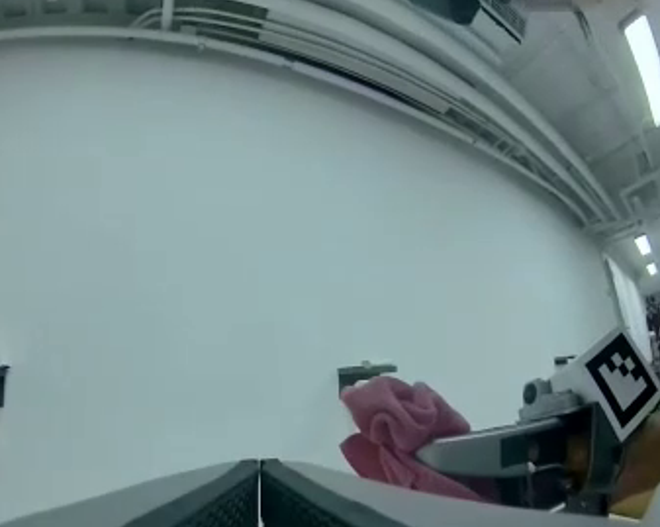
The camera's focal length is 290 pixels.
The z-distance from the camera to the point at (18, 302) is 49 centimetres.
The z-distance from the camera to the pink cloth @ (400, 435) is 18 centimetres.
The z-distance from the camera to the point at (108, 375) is 55 centimetres.
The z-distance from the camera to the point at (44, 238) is 59 centimetres.
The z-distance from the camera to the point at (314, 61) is 144 centimetres.
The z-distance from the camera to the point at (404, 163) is 154 centimetres.
